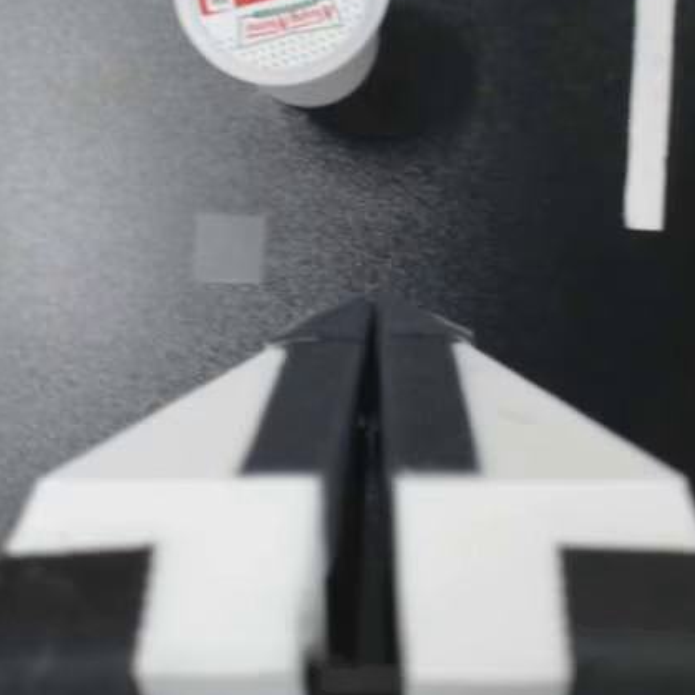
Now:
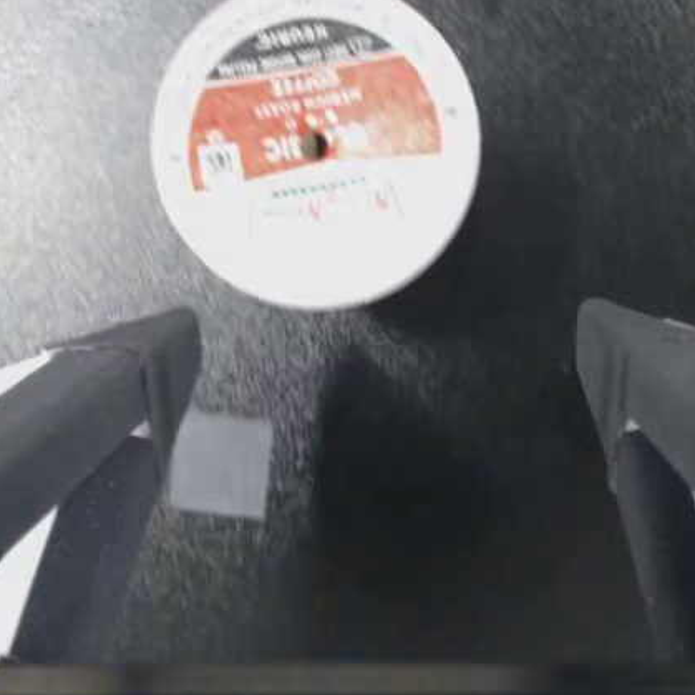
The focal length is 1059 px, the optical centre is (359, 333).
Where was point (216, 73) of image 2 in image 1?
out of view
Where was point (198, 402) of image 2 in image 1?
[210, 203]
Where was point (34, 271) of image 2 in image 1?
[89, 116]
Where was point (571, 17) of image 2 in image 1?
out of view
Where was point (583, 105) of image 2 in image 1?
out of view
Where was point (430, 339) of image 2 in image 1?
[377, 147]
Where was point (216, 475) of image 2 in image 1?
[225, 255]
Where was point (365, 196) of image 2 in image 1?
[317, 12]
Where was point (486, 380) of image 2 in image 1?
[419, 174]
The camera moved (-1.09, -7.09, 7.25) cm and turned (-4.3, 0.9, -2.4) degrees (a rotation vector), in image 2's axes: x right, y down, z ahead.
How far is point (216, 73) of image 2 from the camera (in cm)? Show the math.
Same point in image 1: out of view, so can't triangulate
Estimated depth: about 16.5 cm
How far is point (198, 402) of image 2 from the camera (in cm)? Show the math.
Same point in image 1: (210, 203)
Lens distortion: small
Corrected for the turn = (210, 203) rotated by (4.3, -0.9, 2.4) degrees = (198, 114)
Shift in y = 114 - 402 = -288 px
Pixels from centre = 114 - 333 = -219 px
Depth = (focal length * move down - pixels from centre * move ahead) / shift = (1059 * (-7.09) - (-219) * 7.25) / (-288) = (-7508.31 - (-1587.75)) / (-288) = -5920.56 / (-288) = 20.6 cm
